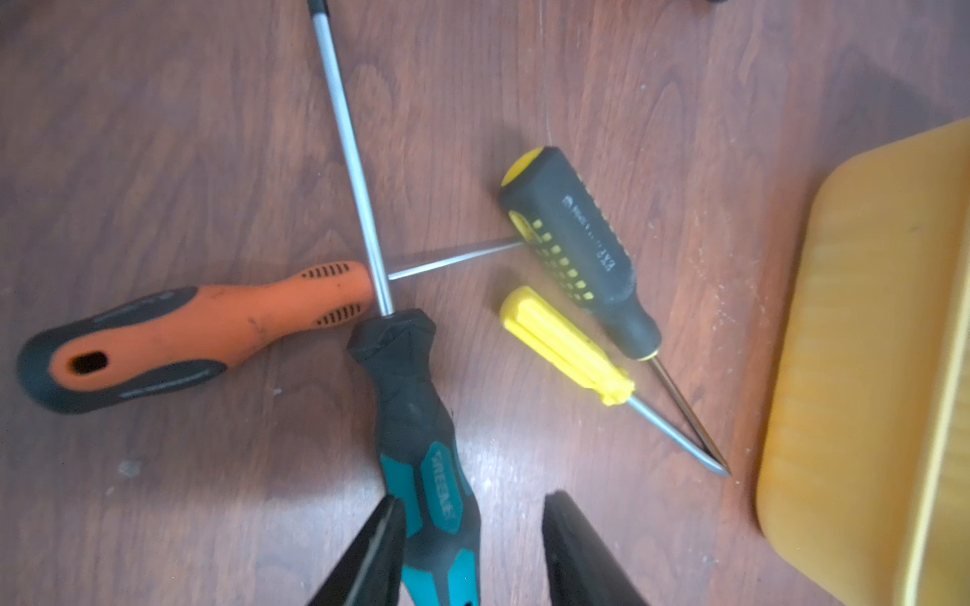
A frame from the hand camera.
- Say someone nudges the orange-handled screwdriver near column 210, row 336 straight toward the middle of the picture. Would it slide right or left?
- Right.
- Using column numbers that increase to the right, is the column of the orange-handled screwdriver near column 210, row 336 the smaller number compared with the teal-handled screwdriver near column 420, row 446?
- Yes.
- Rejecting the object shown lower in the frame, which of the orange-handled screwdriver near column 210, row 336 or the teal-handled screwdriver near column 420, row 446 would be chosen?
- The orange-handled screwdriver.
